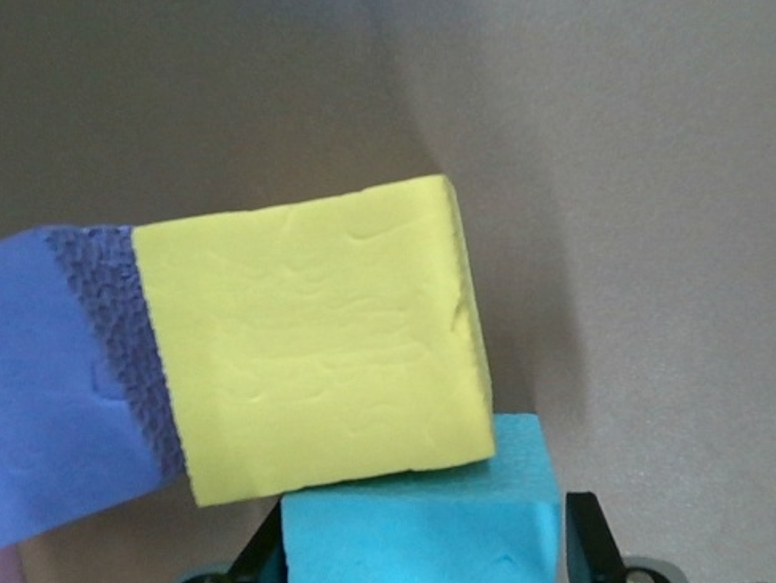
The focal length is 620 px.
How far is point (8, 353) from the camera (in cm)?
12.4
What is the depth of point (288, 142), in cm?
17.7
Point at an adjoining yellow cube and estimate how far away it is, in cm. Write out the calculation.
Location: (318, 323)
Endpoints: (165, 369), (476, 315)
Size in the image = √((476 − 165)² + (369 − 315)²) = 316 px
Actual size ≈ 6.3 cm
Distance = focal length × actual size ÷ size in the image = 620 × 6.3 ÷ 316 = 12.4 cm
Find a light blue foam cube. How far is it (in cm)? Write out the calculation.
Location: (420, 571)
Endpoints: (285, 543), (558, 543)
Size in the image = 558 − 285 = 273 px
Actual size ≈ 5.6 cm
Distance = focal length × actual size ÷ size in the image = 620 × 5.6 ÷ 273 = 12.7 cm
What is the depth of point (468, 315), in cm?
12.7
